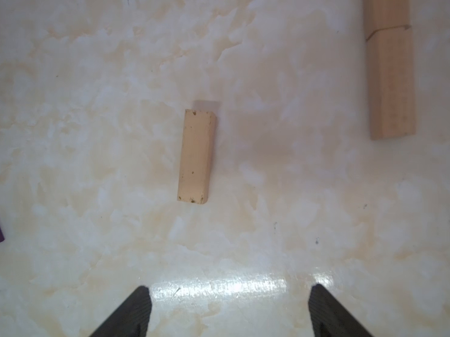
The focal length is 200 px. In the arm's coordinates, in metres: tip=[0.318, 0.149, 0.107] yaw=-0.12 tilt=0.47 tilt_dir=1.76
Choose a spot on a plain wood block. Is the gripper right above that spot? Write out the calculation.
Plain wood block: pixel (199, 121)
Where the gripper would land: (242, 238)
Offset right in the image ≈ -0.037 m
Offset up in the image ≈ 0.097 m
Image right, in the arm's axes = (cos(yaw), sin(yaw)) = (cos(-0.12), sin(-0.12)) = (0.993, -0.120)
Image up, in the arm's axes = (-sin(yaw), cos(yaw)) = (0.120, 0.993)
Move = offset right × image right + offset up × image up = -0.037 × (0.993, -0.120) + 0.097 × (0.120, 0.993) = (-0.025, 0.101) m
Goal = tip + move = (0.318, 0.149) + (-0.025, 0.101) = (0.293, 0.250) m
Length of the move = √((-0.025)² + 0.101²) = 0.104 m
Lined up (within 0.02 m)? 0.104 ≥ 0.02, so no
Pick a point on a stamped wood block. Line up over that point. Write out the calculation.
Stamped wood block: pixel (386, 14)
Where the gripper would land: (242, 238)
Offset right in the image ≈ 0.108 m
Offset up in the image ≈ 0.167 m
Image right, in the arm's axes = (cos(yaw), sin(yaw)) = (cos(-0.12), sin(-0.12)) = (0.993, -0.120)
Image up, in the arm's axes = (-sin(yaw), cos(yaw)) = (0.120, 0.993)
Move = offset right × image right + offset up × image up = 0.108 × (0.993, -0.120) + 0.167 × (0.120, 0.993) = (0.127, 0.153) m
Goal = tip + move = (0.318, 0.149) + (0.127, 0.153) = (0.445, 0.302) m
Length of the move = √(0.127² + 0.153²) = 0.199 m
Already lined up (within 0.02 m)? 0.199 ≥ 0.02, so no
